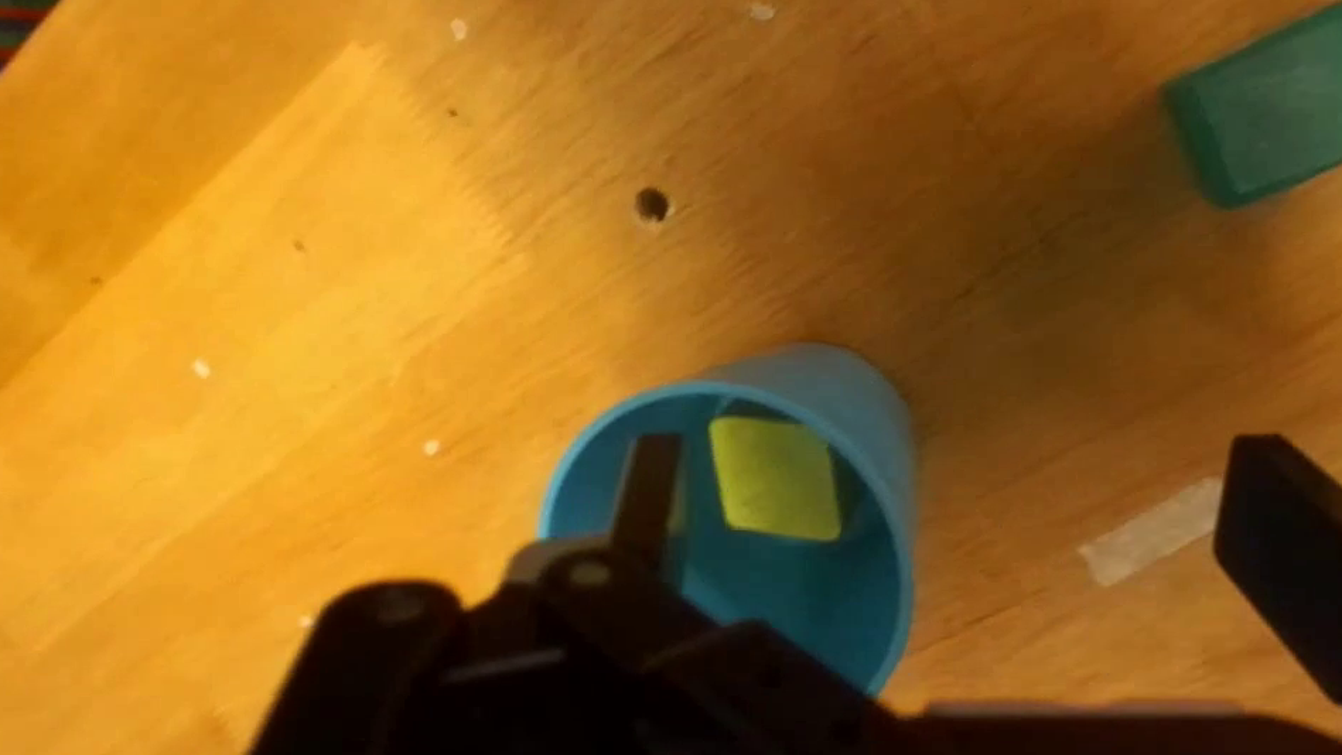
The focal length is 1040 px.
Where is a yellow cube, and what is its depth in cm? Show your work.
Location: (778, 477)
Edges: (716, 478), (837, 478)
Apparent span = 837 − 716 = 121 px
Real span ≈ 3.1 cm
Distance = focal length × real span / apparent span = 1040 × 3.1 / 121 = 26.6 cm
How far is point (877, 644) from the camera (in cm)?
20.3
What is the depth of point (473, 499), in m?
0.311
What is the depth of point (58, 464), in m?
0.351
